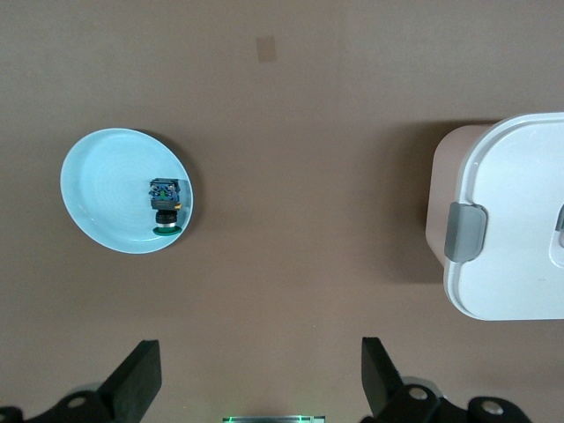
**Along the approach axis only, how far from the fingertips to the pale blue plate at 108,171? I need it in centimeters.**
33.2 centimeters

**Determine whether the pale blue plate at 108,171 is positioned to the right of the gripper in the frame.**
No

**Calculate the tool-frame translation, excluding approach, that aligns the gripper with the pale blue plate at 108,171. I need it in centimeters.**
24.2 centimeters left, 9.6 centimeters up

